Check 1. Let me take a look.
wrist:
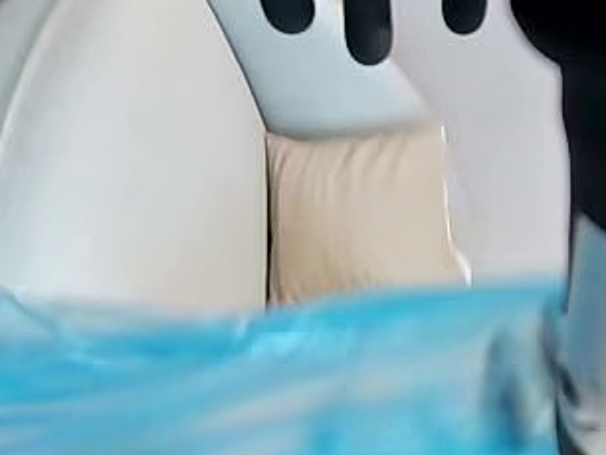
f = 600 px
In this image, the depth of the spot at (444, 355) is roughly 6 inches.
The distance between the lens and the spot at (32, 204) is 25 inches.
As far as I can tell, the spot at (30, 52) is 28 inches from the camera.
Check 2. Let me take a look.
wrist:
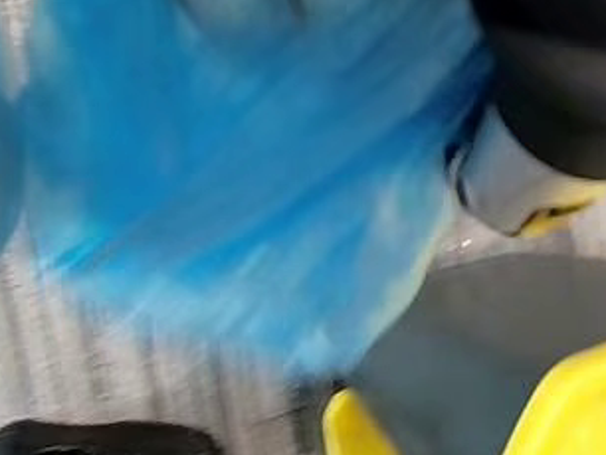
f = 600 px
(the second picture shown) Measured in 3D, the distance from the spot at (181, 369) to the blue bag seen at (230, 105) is 21 inches.
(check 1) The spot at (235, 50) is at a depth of 38 inches.
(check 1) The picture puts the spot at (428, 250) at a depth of 39 inches.
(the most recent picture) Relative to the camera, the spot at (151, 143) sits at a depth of 5 inches.
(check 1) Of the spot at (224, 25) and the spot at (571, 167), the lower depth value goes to the spot at (571, 167).
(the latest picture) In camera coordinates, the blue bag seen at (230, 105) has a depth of 4 inches.
